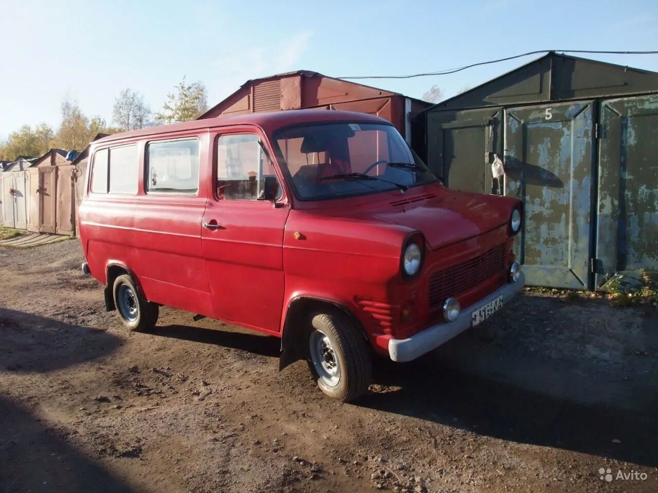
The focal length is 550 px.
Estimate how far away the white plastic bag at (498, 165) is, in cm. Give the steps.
Opposite edges: (494, 154), (499, 178)
Physical span ≈ 30.0 cm
Span in the image = √((499 − 494)² + (178 − 154)²) = 25 px
Depth = focal length × physical span / span in the image = 550 × 30.0 / 25 = 660.0 cm
